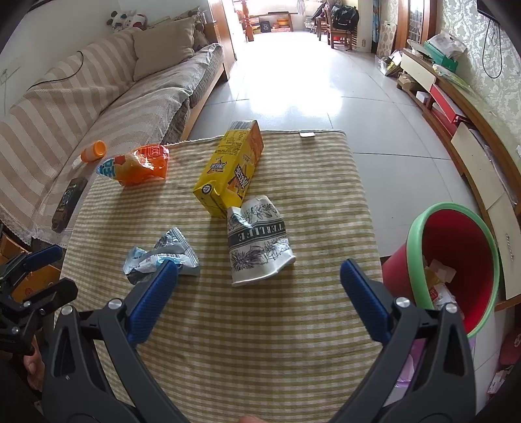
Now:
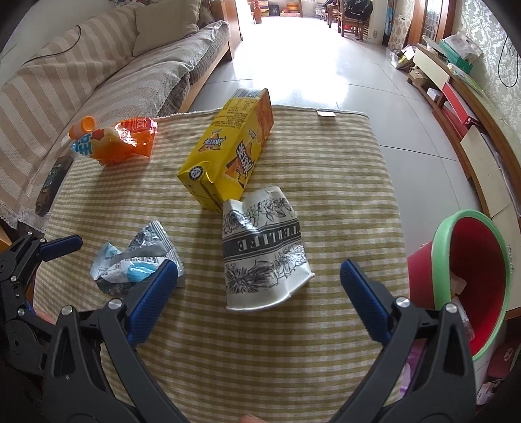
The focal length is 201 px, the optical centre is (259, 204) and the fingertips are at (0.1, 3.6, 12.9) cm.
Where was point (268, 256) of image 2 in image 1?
[259, 243]
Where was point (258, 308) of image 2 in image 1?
[254, 280]
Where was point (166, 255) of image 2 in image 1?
[184, 253]
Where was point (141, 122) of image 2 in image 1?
[155, 149]
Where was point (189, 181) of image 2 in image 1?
[202, 195]
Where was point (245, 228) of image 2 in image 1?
[242, 225]
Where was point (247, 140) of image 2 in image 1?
[242, 163]
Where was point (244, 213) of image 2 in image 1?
[242, 215]
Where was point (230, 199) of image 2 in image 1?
[232, 207]
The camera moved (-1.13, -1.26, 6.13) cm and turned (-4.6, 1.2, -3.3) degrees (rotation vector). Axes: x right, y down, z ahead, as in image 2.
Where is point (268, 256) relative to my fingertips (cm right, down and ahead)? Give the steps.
In image 1: (259, 243)
Lens distortion: small
Corrected for the turn = (259, 243) rotated by (4.6, -1.2, 3.3) degrees = (253, 226)
Parallax in y = 226 − 256 = -30 px
Pixels from centre = 226 − 204 = 22 px
Depth = (focal length × move down − pixels from centre × move ahead) ÷ parallax = (201 × (-1.26) − 22 × 6.13) ÷ (-30) = (-253.26 − 134.86) ÷ (-30) = -388.12 ÷ (-30) = 12.9 cm
Right of the camera ≈ 0.6 cm
Down from the camera ≈ 3.5 cm
From the fingertips = (right, down, depth) − fingertips = (0.6, 3.5, 12.9) − (0.1, 3.6, 12.9) = (0.5, -0.1, 0.0) cm
Between the fingers? yes
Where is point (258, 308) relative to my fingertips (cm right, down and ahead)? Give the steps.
In image 1: (254, 280)
Lens distortion: too large to triangulate
Depth ≈ 11.5 cm
Right of the camera ≈ 0.0 cm
Down from the camera ≈ 6.6 cm
From the fingertips = (right, down, depth) − fingertips = (0.0, 6.6, 11.5) − (0.1, 3.6, 12.9) = (-0.1, 3.0, -1.4) cm
Between the fingers? no
